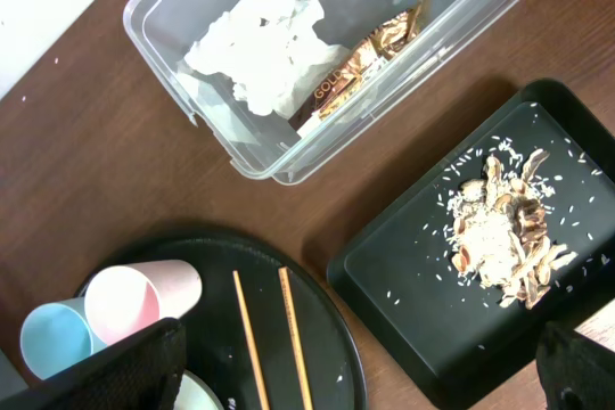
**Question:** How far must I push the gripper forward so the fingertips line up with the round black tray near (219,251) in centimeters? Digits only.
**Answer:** 26.9

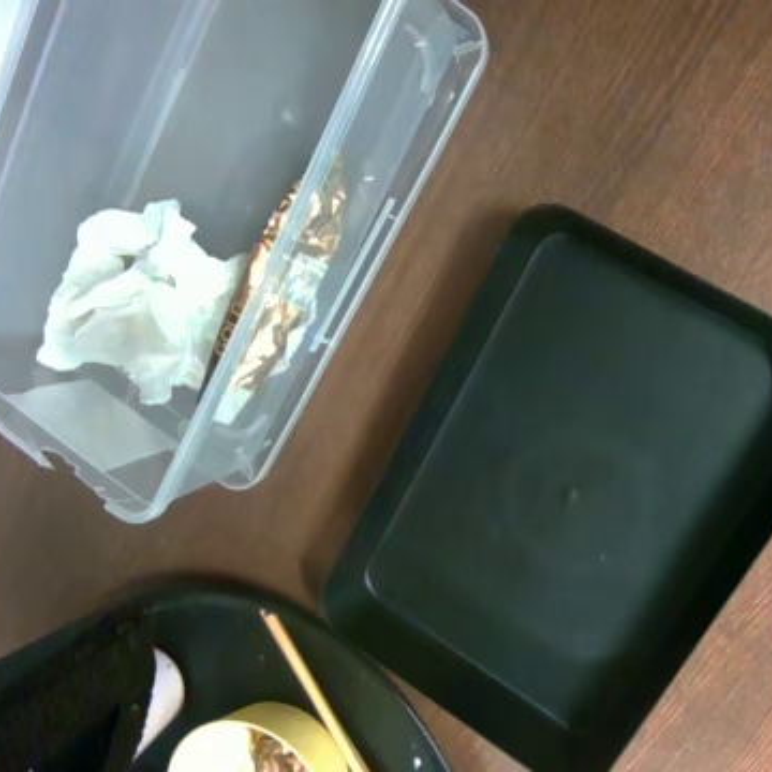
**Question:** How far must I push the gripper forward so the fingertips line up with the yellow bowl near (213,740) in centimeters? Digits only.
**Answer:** 23.8

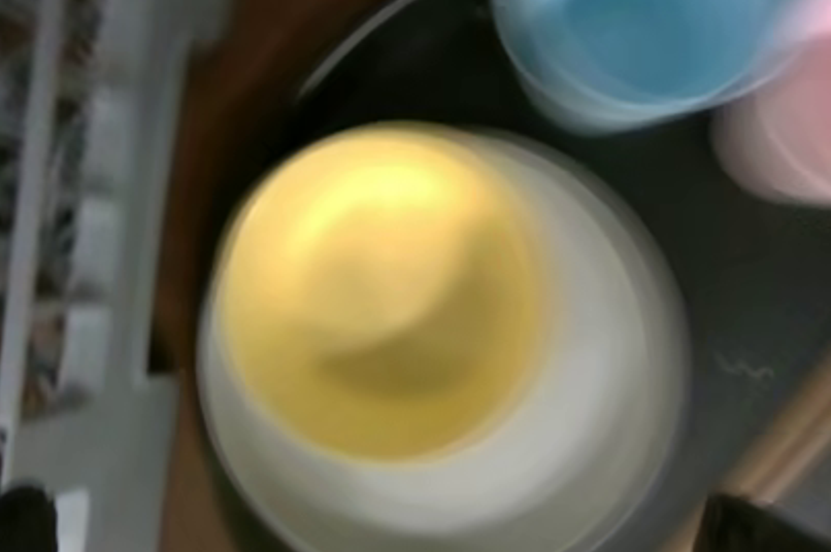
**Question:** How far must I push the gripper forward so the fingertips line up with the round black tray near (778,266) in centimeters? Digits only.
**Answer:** 16.6

